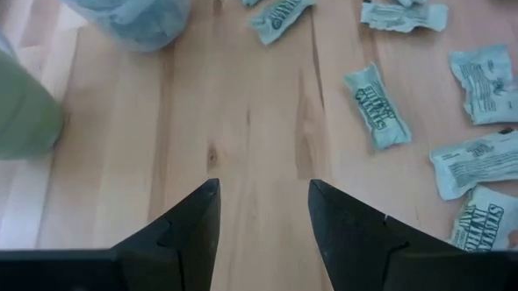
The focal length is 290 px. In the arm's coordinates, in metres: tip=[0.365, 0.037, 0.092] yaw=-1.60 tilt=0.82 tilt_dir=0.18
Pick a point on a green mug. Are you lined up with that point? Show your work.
Green mug: at (10, 117)
Spot straight below the gripper: (284, 227)
Error right in the picture ≈ -0.178 m
Error up in the picture ≈ 0.071 m
Picture right, in the arm's axes = (cos(yaw), sin(yaw)) = (cos(-1.60), sin(-1.60)) = (-0.029, -1.000)
Picture up, in the arm's axes = (-sin(yaw), cos(yaw)) = (1.000, -0.029)
Move = error right · picture right + error up · picture up = -0.178 · (-0.029, -1.000) + 0.071 · (1.000, -0.029) = (0.076, 0.176) m
New position = tip + move = (0.365, 0.037) + (0.076, 0.176) = (0.441, 0.213) m
Length of the move = √(0.076² + 0.176²) = 0.192 m
Lined up (within 0.02 m)? 0.192 ≥ 0.02, so no
